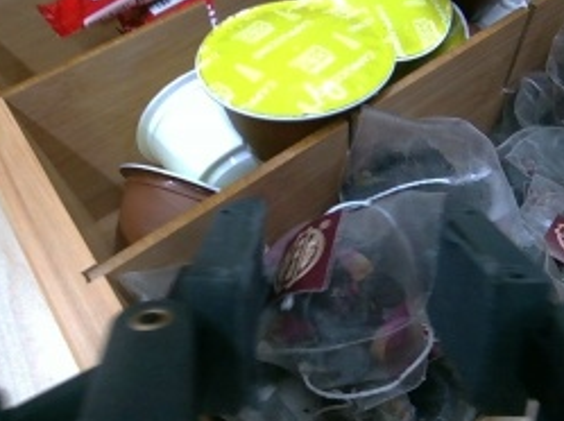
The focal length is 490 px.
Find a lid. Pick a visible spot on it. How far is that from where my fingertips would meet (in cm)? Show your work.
Where the fingertips would meet: at (339, 232), depth ≈ 11.2 cm
Lid: at (295, 57), depth ≈ 12.6 cm
Forward = object depth − fingertip depth = 12.6 − 11.2 = 1.4 cm
Right of the fingertips ≈ -1.0 cm
Down from the fingertips ≈ -4.4 cm
Straight-line distance = √(forward² + right² + down²) = √(1.4² + (-1.0)² + (-4.4)²) = 4.7 cm
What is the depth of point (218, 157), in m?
0.150
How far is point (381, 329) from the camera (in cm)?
10.6
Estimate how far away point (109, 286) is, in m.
0.100
